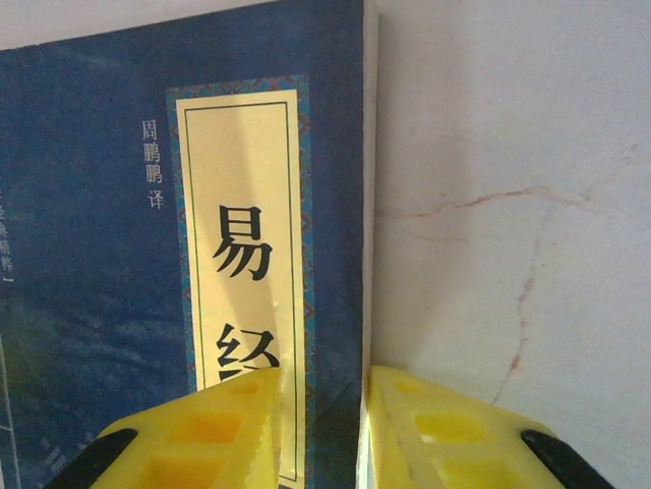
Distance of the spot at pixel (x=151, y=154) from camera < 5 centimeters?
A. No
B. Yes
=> A.
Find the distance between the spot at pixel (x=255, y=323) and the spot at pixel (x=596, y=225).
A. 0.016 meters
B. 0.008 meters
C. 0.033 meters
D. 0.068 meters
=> D.
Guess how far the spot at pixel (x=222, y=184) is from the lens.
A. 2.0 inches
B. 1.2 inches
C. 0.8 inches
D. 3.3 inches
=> D.
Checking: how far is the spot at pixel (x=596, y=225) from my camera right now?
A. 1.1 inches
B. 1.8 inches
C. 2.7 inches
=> C.
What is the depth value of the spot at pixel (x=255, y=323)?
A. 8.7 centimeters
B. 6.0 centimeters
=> A.
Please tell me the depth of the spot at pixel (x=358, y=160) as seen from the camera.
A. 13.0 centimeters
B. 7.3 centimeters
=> B.
